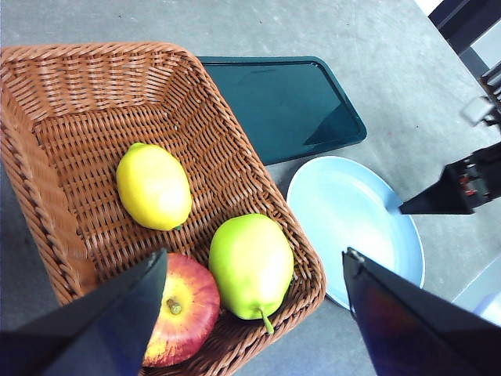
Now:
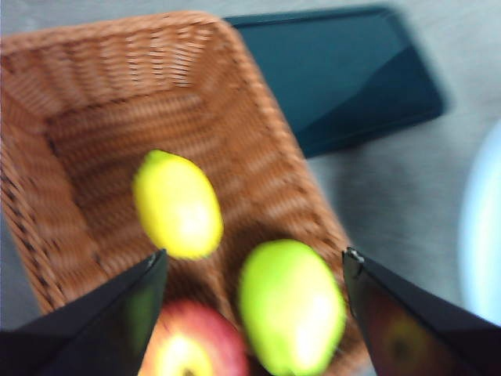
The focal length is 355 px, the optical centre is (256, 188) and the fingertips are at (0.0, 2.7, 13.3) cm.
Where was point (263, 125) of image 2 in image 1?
[221, 129]
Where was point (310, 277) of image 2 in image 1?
[271, 237]
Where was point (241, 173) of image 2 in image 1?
[202, 171]
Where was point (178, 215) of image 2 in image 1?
[158, 188]
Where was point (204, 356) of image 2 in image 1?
[185, 288]
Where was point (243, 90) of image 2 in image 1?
[205, 103]
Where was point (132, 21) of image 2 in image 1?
[118, 45]
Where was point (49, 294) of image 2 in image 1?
[56, 255]
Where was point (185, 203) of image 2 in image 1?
[164, 179]
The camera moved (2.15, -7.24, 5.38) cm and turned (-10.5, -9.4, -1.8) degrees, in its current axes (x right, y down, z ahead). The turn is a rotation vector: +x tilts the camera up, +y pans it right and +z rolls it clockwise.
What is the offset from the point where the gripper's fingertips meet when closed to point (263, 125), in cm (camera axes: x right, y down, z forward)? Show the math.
Same point in image 1: (221, 129)
Lens distortion: small
Without the rotation = (221, 129) rotated by (10.5, 9.4, 1.8) degrees = (282, 59)
Disparity in y = 59 − 125 = -66 px
Pixels from centre = 59 − 188 = -129 px
Depth = (focal length × move down − pixels from centre × move ahead) ÷ disparity = (355 × (-7.24) − (-129) × 5.38) ÷ (-66) = (-2570.2 − (-694.02)) ÷ (-66) = -1876.18 ÷ (-66) = 28.4 cm
Right of the camera = (x − centre x) × depth ÷ focal length = (263 − 256) × 28.4 ÷ 355 = 0.6 cm
Down from the camera = (y − centre y) × depth ÷ focal length = (125 − 188) × 28.4 ÷ 355 = -5.0 cm
Offset = (right, down, depth) − fingertips = (0.6, -5.0, 28.4) − (0.0, 2.7, 13.3) = (0.6, -7.7, 15.1) cm
Would closing now pinch that exact spot? no
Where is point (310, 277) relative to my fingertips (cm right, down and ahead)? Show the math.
Same point in image 1: (271, 237)
Lens distortion: small
Without the rotation = (271, 237) rotated by (10.5, 9.4, 1.8) degrees = (330, 173)
Disparity in y = 173 − 277 = -104 px
Pixels from centre = 173 − 188 = -15 px
Depth = (focal length × move down − pixels from centre × move ahead) ÷ disparity = (355 × (-7.24) − (-15) × 5.38) ÷ (-104) = (-2570.2 − (-80.7)) ÷ (-104) = -2489.5 ÷ (-104) = 23.9 cm
Right of the camera = (x − centre x) × depth ÷ focal length = (310 − 256) × 23.9 ÷ 355 = 3.6 cm
Down from the camera = (y − centre y) × depth ÷ focal length = (277 − 188) × 23.9 ÷ 355 = 6.0 cm
Offset = (right, down, depth) − fingertips = (3.6, 6.0, 23.9) − (0.0, 2.7, 13.3) = (3.6, 3.3, 10.6) cm
Would closing now pinch that exact spot? no
